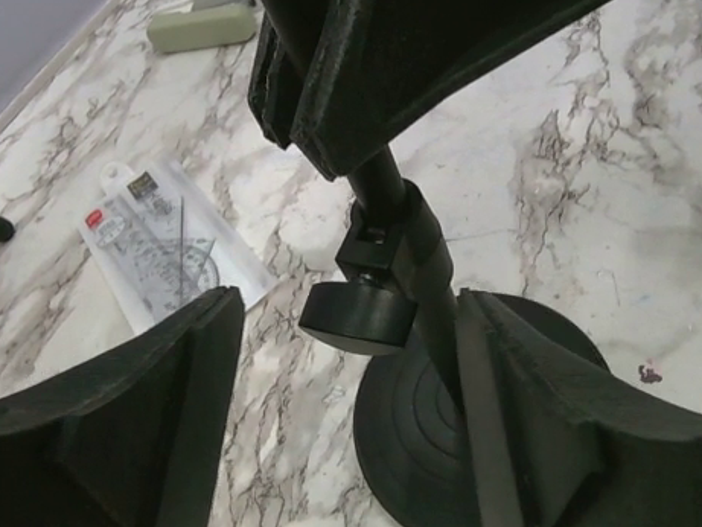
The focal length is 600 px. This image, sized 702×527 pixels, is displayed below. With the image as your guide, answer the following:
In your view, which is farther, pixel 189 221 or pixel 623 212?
pixel 189 221

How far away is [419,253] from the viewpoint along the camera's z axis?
15.0cm

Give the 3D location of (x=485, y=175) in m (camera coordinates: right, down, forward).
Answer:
(0.077, -0.050, 0.337)

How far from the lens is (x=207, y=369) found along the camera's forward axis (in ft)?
0.394

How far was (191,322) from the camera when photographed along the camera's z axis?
11.8cm

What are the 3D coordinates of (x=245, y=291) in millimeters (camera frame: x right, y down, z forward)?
(-60, 16, 345)

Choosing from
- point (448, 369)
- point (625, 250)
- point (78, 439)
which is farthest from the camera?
point (625, 250)

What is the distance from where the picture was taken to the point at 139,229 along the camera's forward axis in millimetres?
406

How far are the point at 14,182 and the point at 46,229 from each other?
8.8 cm

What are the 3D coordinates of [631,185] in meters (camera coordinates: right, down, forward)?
(0.145, -0.041, 0.301)

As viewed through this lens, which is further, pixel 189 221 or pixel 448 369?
pixel 189 221

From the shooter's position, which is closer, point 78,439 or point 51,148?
point 78,439

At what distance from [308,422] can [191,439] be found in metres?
0.184

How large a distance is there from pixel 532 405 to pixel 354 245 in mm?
71

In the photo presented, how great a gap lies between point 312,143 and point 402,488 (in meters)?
0.180

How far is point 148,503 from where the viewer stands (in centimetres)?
9.1

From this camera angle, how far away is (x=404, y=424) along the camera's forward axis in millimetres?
257

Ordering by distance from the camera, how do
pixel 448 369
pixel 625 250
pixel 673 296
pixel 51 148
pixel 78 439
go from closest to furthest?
pixel 78 439 → pixel 448 369 → pixel 673 296 → pixel 625 250 → pixel 51 148

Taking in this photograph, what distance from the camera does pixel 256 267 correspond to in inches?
13.88

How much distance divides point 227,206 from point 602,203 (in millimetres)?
231

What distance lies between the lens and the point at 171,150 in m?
0.452

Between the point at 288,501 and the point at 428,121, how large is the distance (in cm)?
23.7

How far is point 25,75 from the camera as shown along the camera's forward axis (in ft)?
2.003
